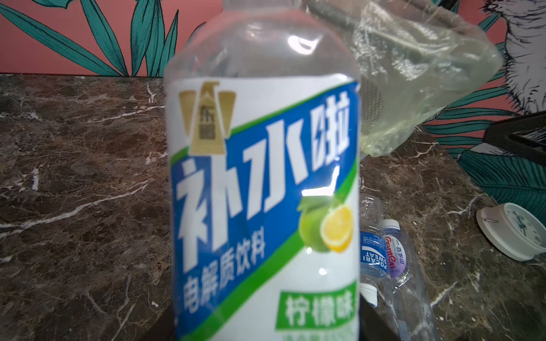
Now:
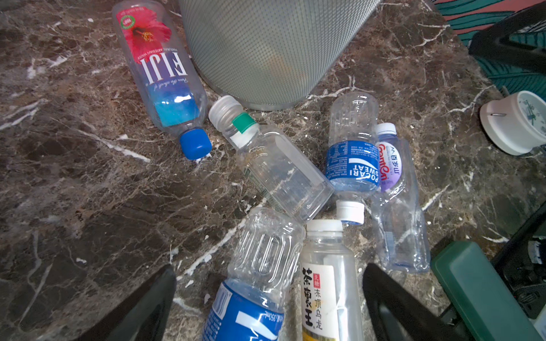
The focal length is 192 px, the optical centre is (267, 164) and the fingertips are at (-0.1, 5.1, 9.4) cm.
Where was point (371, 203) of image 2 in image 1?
[383, 289]
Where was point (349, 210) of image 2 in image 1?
[365, 291]
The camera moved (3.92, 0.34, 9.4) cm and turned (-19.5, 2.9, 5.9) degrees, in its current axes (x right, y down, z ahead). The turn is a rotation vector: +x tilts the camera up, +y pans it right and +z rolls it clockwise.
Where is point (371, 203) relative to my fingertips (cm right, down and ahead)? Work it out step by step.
Match in image 1: (383, 289)
Lens distortion: small
Without the rotation = (383, 289) rotated by (19.5, -2.9, -5.9) degrees = (364, 199)
Disparity in x = 364 - 371 = -7 px, too small to triangulate
Depth by eye ~ 26.2 cm
Right of the camera ~ 14.2 cm
Down from the camera ~ 5.0 cm
From the fingertips = (right, down, depth) - fingertips = (14.2, 5.0, 26.2) - (-0.1, 5.1, 9.4) = (14.3, -0.1, 16.8) cm
Is that point where the fingertips would close? no
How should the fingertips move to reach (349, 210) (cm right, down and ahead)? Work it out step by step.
Match in image 1: (365, 291)
Lens distortion: small
Without the rotation = (365, 291) rotated by (19.5, -2.9, -5.9) degrees = (349, 202)
Disparity in y = 202 - 210 = -8 px, too small to triangulate
Depth by eye ~ 22.2 cm
Right of the camera ~ 9.5 cm
Down from the camera ~ 5.0 cm
From the fingertips = (right, down, depth) - fingertips = (9.5, 5.0, 22.2) - (-0.1, 5.1, 9.4) = (9.6, -0.1, 12.8) cm
Is that point where the fingertips would close? no
